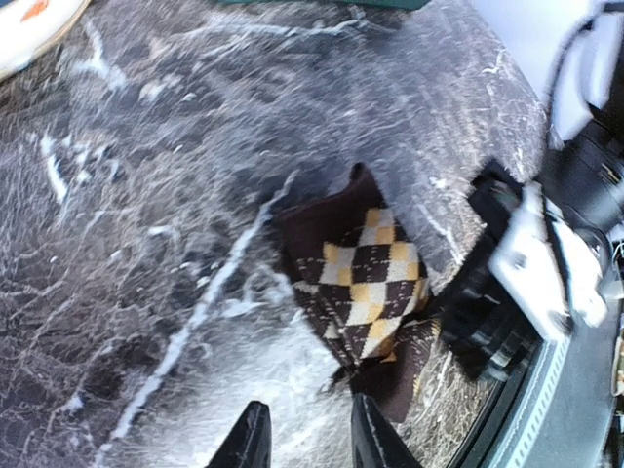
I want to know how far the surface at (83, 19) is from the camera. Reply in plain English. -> Roughly 152 mm from the viewpoint.
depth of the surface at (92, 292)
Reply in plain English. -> The depth is 132 mm.
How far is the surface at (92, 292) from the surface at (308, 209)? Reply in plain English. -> It's about 118 mm.
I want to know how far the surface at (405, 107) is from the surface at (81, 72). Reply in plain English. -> Around 244 mm, point to point.
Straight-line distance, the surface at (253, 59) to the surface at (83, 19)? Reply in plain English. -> 122 mm or so.
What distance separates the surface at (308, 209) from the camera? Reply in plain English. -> 179 mm or so.
